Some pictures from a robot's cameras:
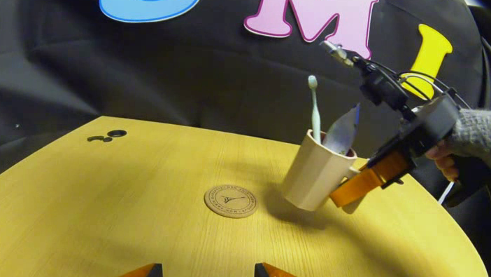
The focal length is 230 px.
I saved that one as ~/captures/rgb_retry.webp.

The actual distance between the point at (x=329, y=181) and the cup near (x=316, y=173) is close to 2.1 centimeters.
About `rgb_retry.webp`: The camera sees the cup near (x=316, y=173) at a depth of 27.4 centimeters.
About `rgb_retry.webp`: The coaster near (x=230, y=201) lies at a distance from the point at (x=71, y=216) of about 25.1 centimeters.
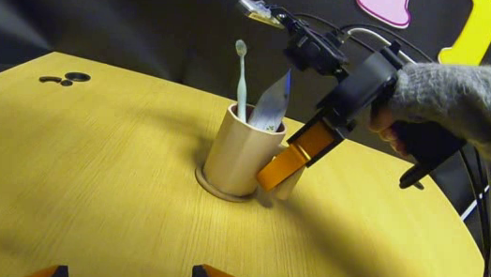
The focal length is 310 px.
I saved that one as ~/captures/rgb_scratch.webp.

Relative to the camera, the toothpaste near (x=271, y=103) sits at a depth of 34.7 centimeters.
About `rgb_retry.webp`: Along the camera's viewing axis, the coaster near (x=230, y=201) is 34.8 centimeters out.
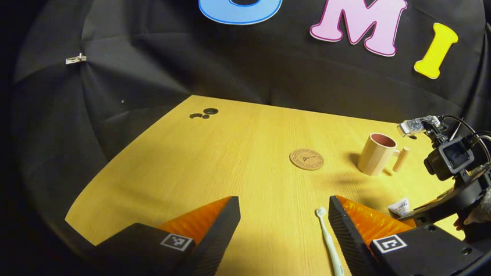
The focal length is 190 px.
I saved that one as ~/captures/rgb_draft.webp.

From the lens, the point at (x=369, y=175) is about 38.8 centimeters away.
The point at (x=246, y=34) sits 53.7 centimeters from the camera.
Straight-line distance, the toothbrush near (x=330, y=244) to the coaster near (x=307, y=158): 26.4 centimeters.
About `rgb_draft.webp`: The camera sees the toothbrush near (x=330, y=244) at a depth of 23.0 centimeters.
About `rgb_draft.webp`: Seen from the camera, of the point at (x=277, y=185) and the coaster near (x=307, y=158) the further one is the coaster near (x=307, y=158).
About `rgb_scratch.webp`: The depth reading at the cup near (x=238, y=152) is 34.8 centimeters.
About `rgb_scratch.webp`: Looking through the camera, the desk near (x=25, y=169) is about 25.3 centimeters away.
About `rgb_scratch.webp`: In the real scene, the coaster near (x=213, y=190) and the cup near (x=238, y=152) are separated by 6.3 centimeters, point to point.
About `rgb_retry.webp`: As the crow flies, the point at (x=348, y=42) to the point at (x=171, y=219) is 63.4 centimeters.
